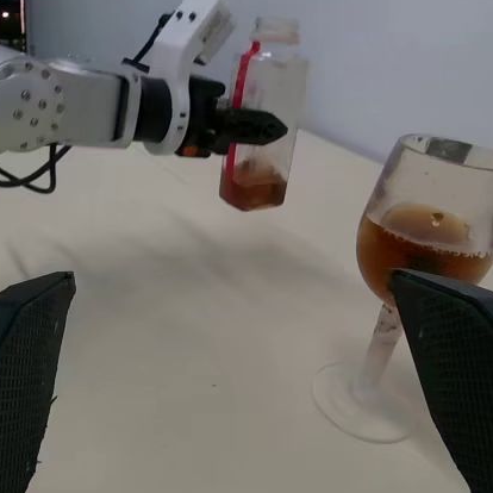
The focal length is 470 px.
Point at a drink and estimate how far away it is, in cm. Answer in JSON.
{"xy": [418, 236], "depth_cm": 24.0}
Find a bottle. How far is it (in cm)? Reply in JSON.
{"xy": [269, 74], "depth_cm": 36.9}
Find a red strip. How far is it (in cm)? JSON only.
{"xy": [237, 98], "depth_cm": 38.0}
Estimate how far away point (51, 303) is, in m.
0.09
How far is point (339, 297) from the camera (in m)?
0.43
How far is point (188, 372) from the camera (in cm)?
32.8
